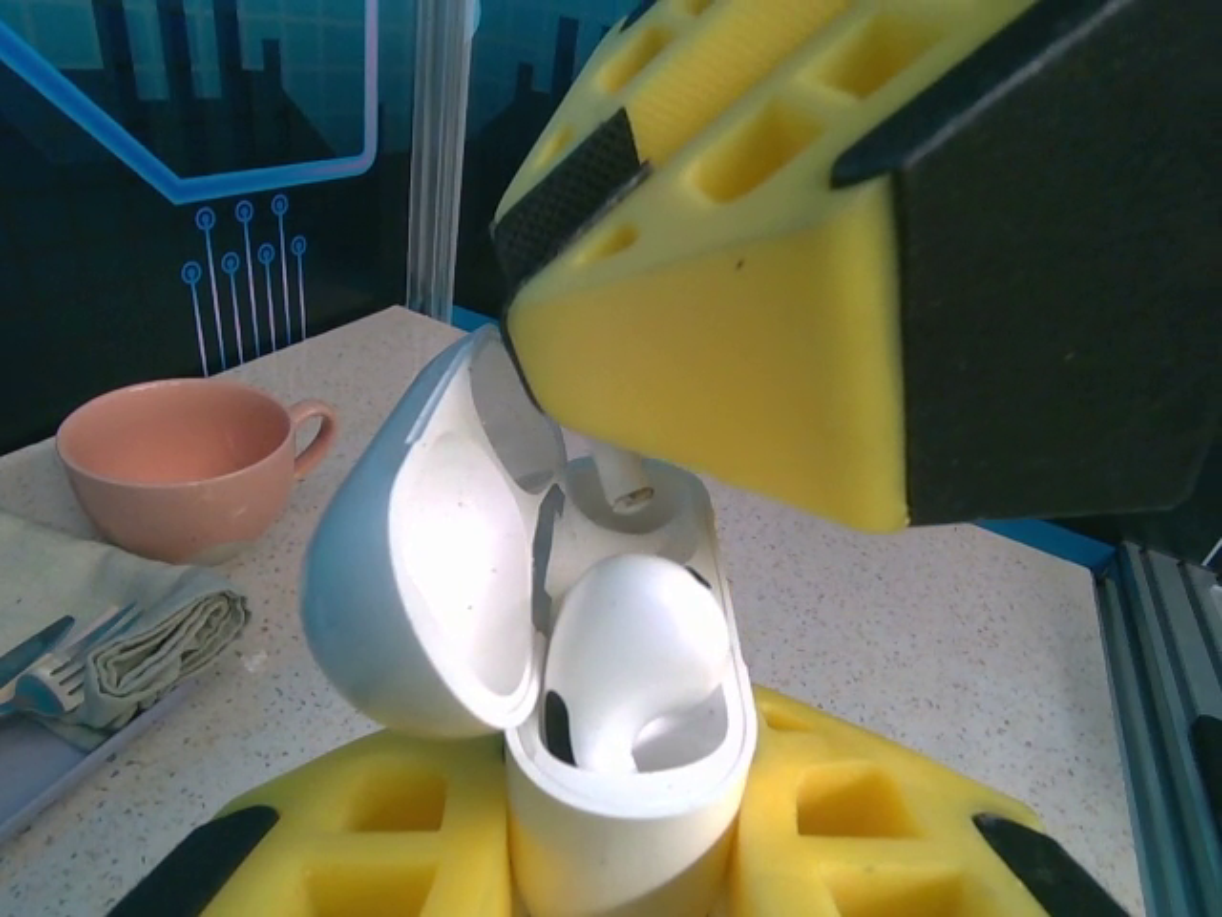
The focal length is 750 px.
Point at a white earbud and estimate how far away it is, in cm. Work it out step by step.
Position in the image: (638, 648)
Edges: (544, 737), (701, 580)
Span in pixels = sqrt((701 - 544)**2 + (737 - 580)**2) = 222 px
Real span ~ 1.8 cm
Depth = focal length * real span / span in pixels = 750 * 1.8 / 222 = 6.1 cm
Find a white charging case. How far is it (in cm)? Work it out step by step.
Position in the image: (461, 530)
Edges: (382, 426), (730, 830)
Span in pixels = sqrt((730 - 382)**2 + (830 - 426)**2) = 533 px
Real span ~ 4.3 cm
Depth = focal length * real span / span in pixels = 750 * 4.3 / 533 = 6.1 cm
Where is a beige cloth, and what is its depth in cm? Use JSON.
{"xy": [58, 574], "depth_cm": 37.8}
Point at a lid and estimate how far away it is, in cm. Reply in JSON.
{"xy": [417, 577], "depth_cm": 5.1}
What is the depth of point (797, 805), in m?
0.06
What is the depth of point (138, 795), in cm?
31.7
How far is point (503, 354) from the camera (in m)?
0.08
